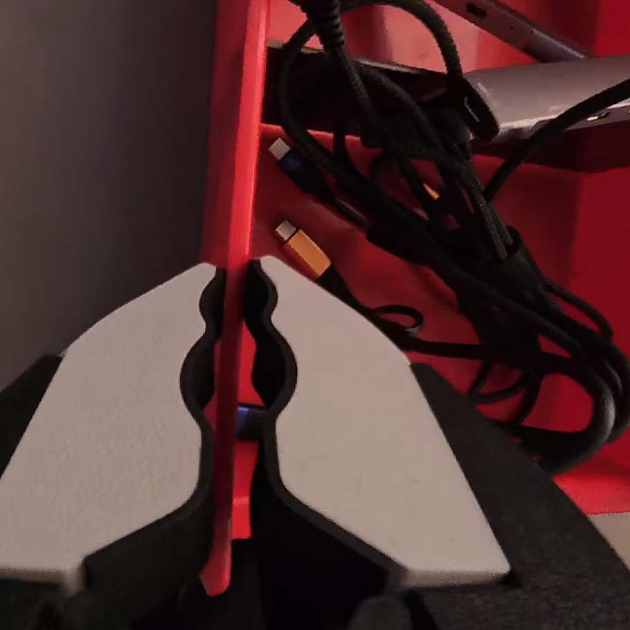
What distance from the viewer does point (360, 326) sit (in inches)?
4.18

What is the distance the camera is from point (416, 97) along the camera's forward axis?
17.2cm

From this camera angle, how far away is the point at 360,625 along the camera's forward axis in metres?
0.060

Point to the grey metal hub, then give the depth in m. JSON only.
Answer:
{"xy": [549, 88], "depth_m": 0.171}

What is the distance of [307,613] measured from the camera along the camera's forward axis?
0.230 metres

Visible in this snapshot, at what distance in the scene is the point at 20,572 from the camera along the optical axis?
5.9 centimetres

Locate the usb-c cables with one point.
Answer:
(478, 288)

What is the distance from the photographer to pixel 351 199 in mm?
225

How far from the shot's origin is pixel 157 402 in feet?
0.275
